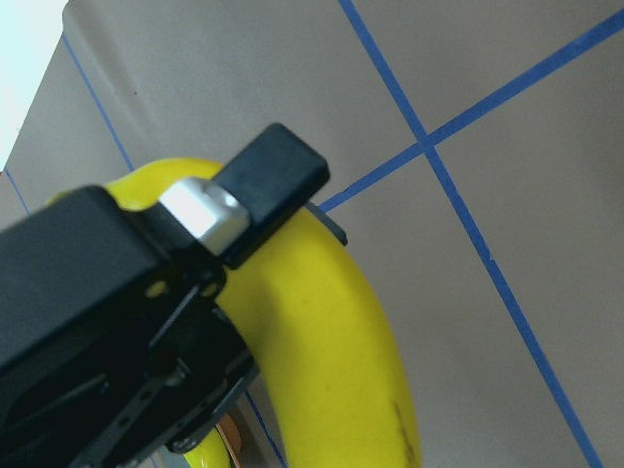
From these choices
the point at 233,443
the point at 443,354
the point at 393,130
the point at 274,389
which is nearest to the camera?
the point at 274,389

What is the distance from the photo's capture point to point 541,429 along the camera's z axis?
0.403 m

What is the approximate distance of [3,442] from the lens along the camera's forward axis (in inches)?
4.05

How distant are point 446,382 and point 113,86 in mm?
539

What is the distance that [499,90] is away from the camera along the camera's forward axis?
1.141 feet

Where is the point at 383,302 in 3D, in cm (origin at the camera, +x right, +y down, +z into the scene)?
(6.8, 6.5, 46.8)

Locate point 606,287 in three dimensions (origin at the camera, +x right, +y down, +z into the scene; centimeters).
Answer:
(20.4, 3.7, 34.0)

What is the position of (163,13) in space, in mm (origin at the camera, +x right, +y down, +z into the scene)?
(-162, -241, 544)

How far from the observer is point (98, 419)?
4.81 inches

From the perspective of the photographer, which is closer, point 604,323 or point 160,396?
point 160,396

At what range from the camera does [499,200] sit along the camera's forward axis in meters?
0.370

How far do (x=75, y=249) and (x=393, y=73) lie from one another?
1.115ft

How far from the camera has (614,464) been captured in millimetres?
372

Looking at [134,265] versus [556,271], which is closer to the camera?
[134,265]

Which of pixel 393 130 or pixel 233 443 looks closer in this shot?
pixel 393 130

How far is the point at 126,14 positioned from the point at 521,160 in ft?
1.581

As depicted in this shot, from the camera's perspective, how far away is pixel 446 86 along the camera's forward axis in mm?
371

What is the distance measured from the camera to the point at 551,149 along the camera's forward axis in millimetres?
337

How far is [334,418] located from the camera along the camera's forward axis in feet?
0.387

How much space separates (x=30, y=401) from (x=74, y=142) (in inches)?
29.22

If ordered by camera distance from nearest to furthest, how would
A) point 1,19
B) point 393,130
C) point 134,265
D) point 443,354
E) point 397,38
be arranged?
1. point 134,265
2. point 397,38
3. point 393,130
4. point 443,354
5. point 1,19

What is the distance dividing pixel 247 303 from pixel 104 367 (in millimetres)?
37

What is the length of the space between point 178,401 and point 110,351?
47 mm
